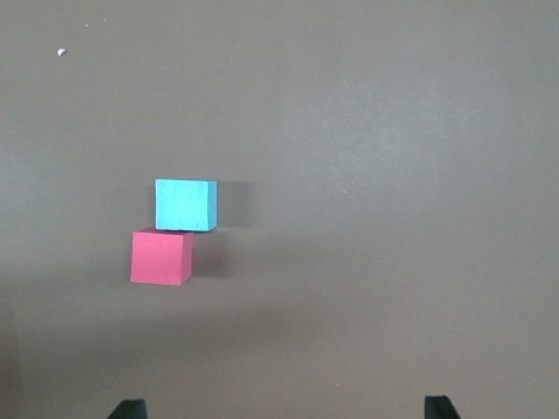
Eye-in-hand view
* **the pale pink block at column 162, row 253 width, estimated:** 6.8 cm
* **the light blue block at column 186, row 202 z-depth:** 54.6 cm
